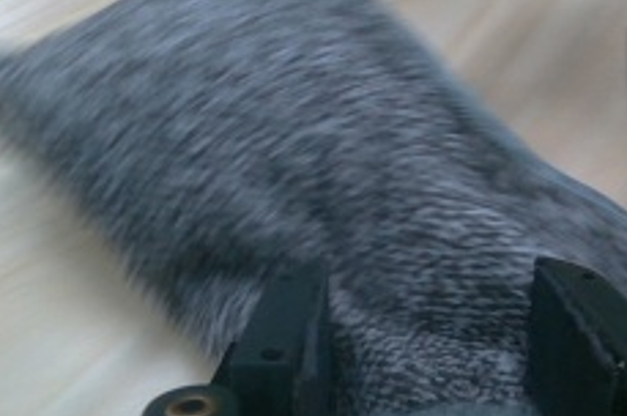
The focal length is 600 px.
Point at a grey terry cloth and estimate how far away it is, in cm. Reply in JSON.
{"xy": [253, 127], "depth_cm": 10.3}
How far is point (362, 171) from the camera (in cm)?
10.1
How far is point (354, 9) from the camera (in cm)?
12.8
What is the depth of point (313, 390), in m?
0.079
